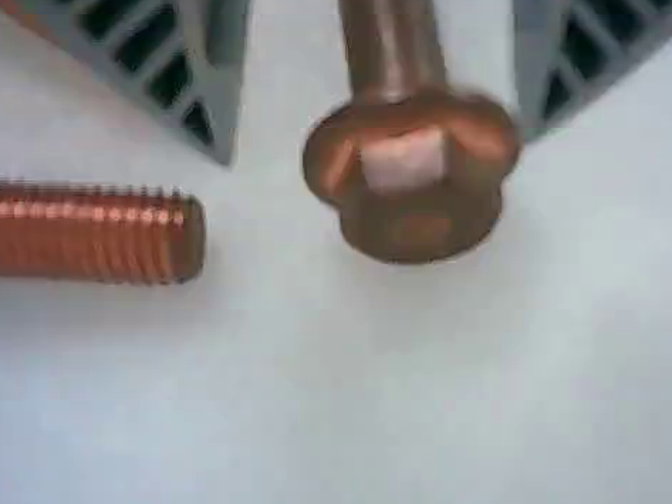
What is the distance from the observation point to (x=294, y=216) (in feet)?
0.477

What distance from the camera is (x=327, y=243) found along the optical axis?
14.8 cm

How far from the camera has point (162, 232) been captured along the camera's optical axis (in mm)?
121

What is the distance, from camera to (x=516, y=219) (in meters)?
0.146

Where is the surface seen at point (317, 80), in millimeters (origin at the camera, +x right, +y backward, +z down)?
(-4, -135, -36)

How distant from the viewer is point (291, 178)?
0.142m

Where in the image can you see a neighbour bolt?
[43,227]

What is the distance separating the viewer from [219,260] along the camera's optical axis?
14.9 cm

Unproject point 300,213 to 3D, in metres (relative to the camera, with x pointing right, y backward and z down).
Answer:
(-0.008, -0.145, -0.009)

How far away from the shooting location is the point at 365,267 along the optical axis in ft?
0.491

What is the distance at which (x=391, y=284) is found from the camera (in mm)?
151
